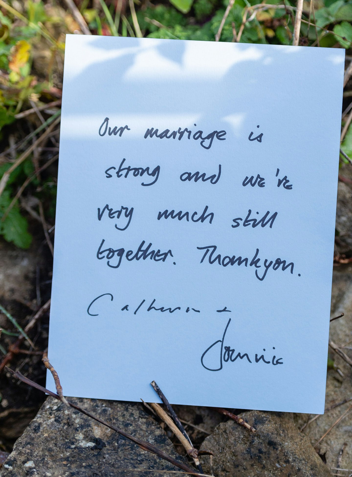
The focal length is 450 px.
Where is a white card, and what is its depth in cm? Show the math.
Location: (195, 220)
Opposite edges: (190, 404), (201, 43)
Apparent span = √((201 - 190)² + (404 - 43)²) = 361 px
Physical span ≈ 15.7 cm
Distance from the camera = focal length × physical span / apparent span = 450 × 15.7 / 361 = 19.6 cm
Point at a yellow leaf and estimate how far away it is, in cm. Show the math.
Location: (19, 55)
Opposite edges: (14, 71), (25, 40)
Apparent span = √((25 - 14)² + (71 - 40)²) = 33 px
Physical span ≈ 1.6 cm
Distance from the camera = focal length × physical span / apparent span = 450 × 1.6 / 33 = 21.8 cm
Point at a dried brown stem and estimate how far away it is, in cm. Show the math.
Location: (176, 431)
Opposite edges: (153, 402), (202, 472)
Apparent span = √((202 - 153)² + (472 - 402)²) = 85 px
Physical span ≈ 3.5 cm
Distance from the camera = focal length × physical span / apparent span = 450 × 3.5 / 85 = 18.5 cm
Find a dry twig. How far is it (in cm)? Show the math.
Location: (177, 426)
Opposite edges: (152, 381), (202, 472)
Apparent span = √((202 - 152)² + (472 - 381)²) = 104 px
Physical span ≈ 4.3 cm
Distance from the camera = focal length × physical span / apparent span = 450 × 4.3 / 104 = 18.6 cm
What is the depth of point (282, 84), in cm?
19.7
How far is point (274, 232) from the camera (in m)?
0.20
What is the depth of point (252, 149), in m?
0.20
